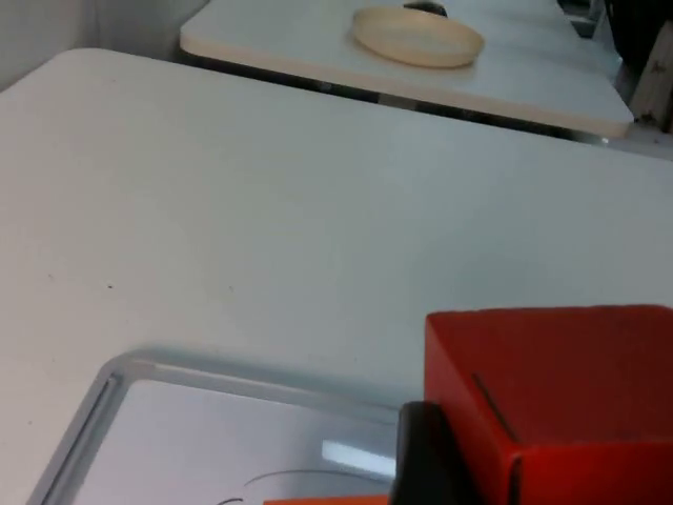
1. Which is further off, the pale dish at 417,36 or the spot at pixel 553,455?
It would be the pale dish at 417,36.
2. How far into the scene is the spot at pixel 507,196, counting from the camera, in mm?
570 mm from the camera.
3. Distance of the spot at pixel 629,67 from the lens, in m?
About 1.369 m from the camera.
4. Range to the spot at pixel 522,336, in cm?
Roughly 10.9 cm.
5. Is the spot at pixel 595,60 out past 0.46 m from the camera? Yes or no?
yes
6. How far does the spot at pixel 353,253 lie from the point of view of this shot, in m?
Its depth is about 0.464 m.
